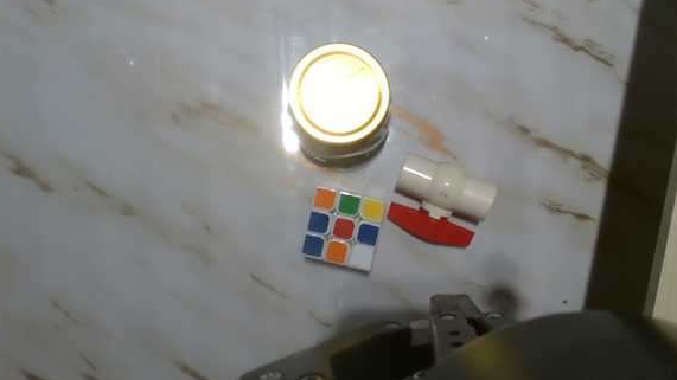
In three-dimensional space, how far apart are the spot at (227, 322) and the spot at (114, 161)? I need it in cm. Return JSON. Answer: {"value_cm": 16.4}
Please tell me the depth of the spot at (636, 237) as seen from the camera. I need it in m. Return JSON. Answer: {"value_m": 0.453}
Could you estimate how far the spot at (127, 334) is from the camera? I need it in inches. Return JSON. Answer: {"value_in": 17.9}
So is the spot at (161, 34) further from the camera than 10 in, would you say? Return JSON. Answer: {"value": true}
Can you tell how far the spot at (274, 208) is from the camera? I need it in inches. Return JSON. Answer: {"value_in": 17.9}
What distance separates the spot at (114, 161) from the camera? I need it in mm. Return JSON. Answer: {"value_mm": 457}
